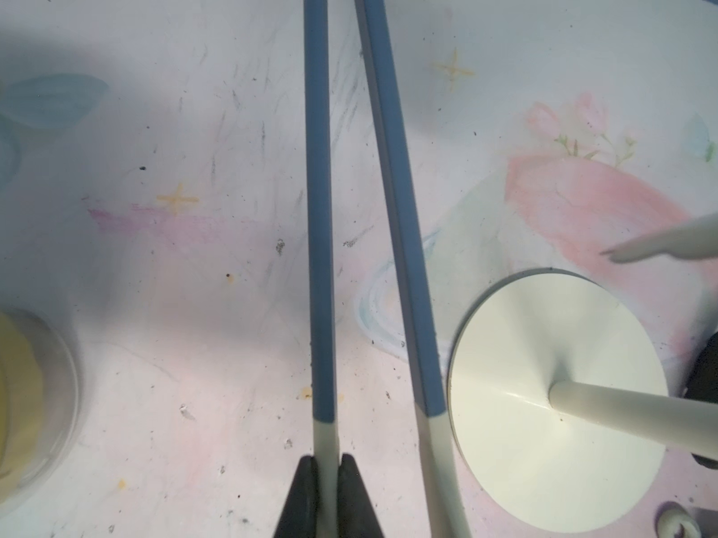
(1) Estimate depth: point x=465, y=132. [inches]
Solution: 8.6 inches
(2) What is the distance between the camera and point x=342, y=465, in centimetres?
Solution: 8.2 centimetres
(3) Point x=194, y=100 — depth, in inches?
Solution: 7.3 inches
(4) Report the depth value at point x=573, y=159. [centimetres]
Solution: 23.1 centimetres
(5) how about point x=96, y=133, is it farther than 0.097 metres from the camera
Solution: yep
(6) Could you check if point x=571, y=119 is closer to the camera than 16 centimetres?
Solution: nope
